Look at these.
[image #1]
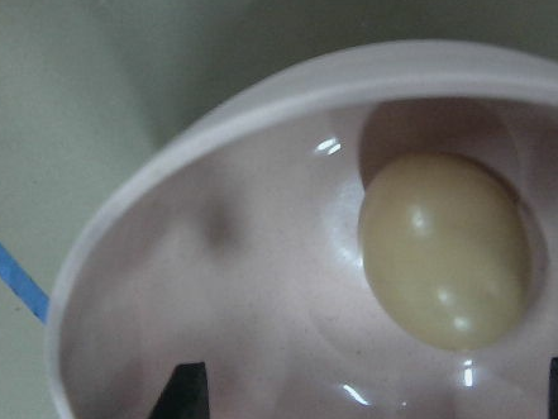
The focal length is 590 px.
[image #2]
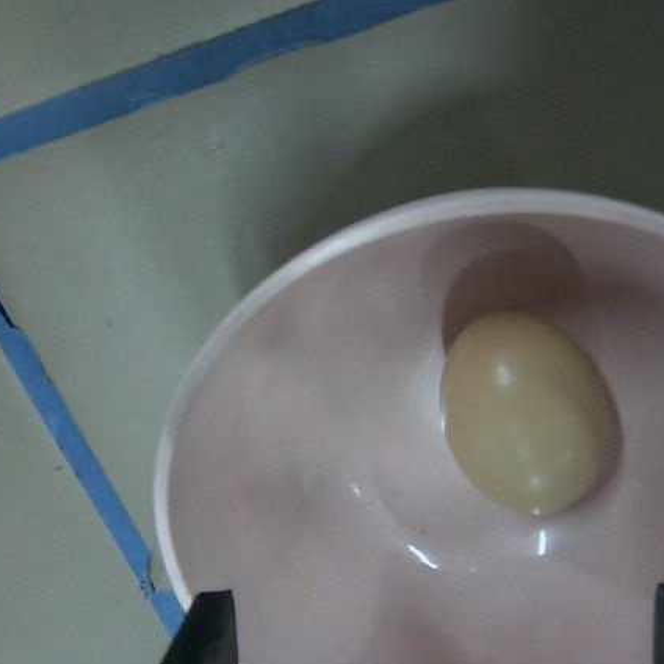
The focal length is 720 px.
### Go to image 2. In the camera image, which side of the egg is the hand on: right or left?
Left.

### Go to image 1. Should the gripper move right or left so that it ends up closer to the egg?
Right.

